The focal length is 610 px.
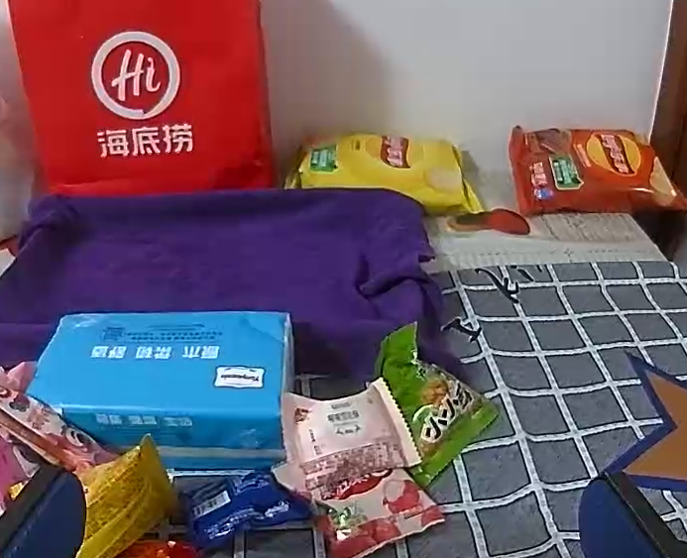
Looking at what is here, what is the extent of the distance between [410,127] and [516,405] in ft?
1.255

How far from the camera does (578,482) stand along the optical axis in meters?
0.325

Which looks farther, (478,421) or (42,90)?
(42,90)

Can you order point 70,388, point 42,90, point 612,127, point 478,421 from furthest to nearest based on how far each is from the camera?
point 612,127
point 42,90
point 478,421
point 70,388

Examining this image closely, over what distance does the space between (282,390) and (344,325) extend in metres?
0.087

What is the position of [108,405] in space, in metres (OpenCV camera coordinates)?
(-0.128, 0.069, 0.312)

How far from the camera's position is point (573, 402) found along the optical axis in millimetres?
381

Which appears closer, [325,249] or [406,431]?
[406,431]

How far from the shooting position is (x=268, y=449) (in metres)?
0.328

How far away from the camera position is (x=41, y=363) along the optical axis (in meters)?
0.335

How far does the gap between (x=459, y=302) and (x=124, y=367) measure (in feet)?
0.840

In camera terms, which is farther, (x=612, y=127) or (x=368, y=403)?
(x=612, y=127)

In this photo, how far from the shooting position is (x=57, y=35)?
0.478 metres

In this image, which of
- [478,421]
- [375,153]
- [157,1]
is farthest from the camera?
[375,153]

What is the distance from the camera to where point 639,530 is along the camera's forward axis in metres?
0.084

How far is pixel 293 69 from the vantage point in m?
0.620

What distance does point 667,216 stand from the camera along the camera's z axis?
0.687 metres

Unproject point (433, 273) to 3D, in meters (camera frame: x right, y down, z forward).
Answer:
(0.074, -0.005, 0.500)

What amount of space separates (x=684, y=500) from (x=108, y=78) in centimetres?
55.8

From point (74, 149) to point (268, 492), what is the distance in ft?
1.327

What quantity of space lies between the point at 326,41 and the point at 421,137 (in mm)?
153

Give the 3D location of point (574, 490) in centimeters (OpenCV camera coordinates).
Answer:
(13.4, 12.1, 32.1)

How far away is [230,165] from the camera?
21.94 inches
